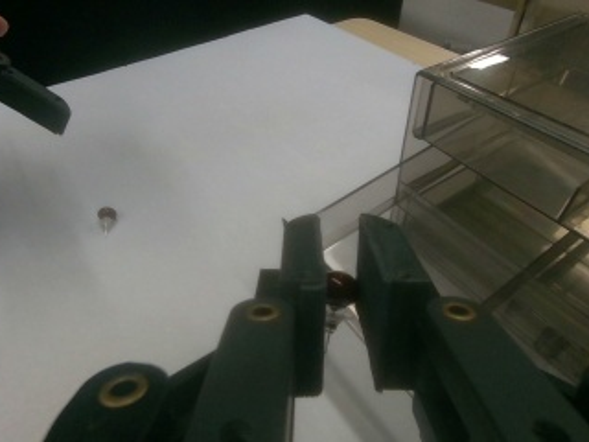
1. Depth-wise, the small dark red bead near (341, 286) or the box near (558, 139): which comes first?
the small dark red bead
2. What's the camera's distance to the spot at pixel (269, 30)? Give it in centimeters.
50.7 cm
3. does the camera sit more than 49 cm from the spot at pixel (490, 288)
no
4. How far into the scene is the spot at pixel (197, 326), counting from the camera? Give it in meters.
0.213 m
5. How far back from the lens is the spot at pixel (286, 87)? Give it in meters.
0.399 m
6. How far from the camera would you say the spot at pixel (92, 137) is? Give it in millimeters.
349 mm
